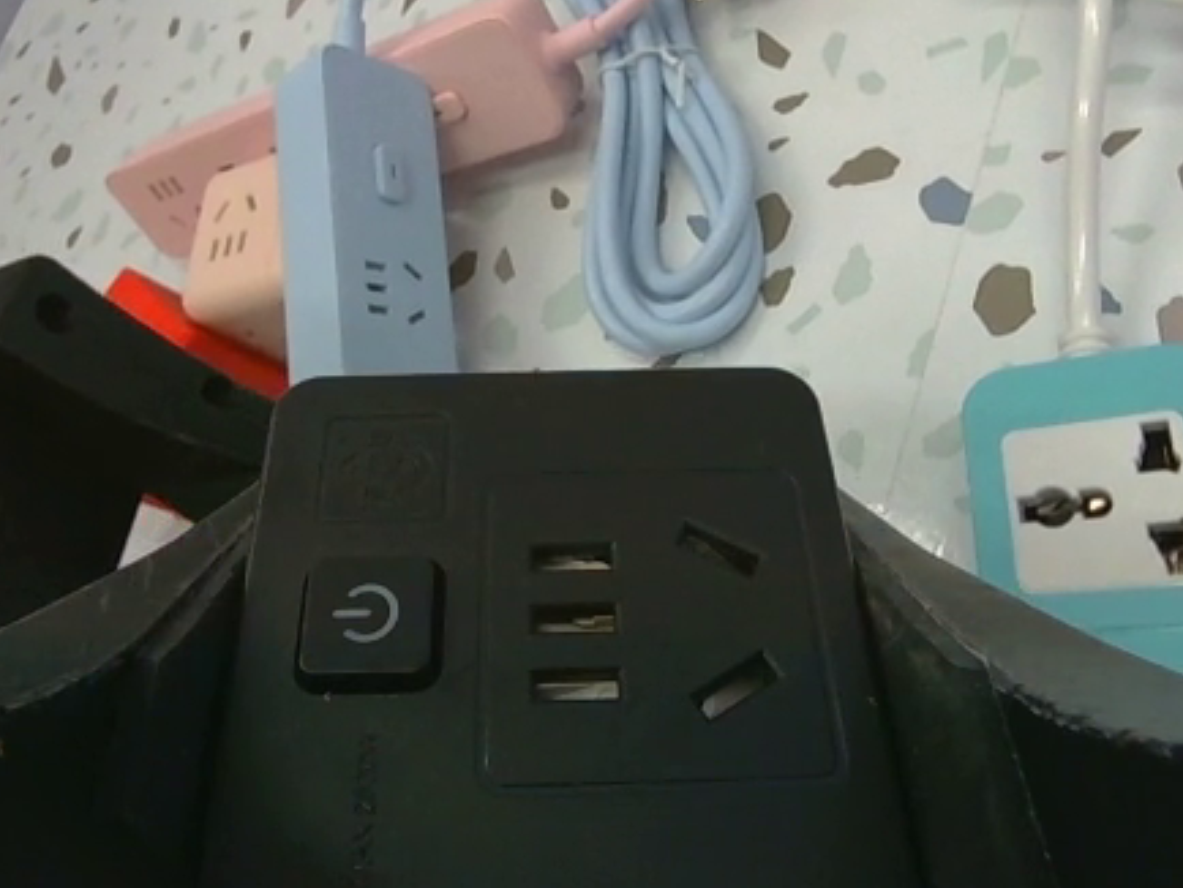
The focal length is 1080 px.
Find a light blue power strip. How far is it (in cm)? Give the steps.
Position in the image: (361, 181)
Endpoints: (281, 217), (439, 206)
Size in the image = sqrt((439 - 281)^2 + (217 - 206)^2) = 158 px
Real size ≈ 4.6 cm
Distance from the camera = focal length * real size / size in the image = 1080 * 4.6 / 158 = 31.4 cm
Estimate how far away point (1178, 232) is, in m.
0.246
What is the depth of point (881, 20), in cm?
31.1
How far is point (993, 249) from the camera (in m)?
0.268
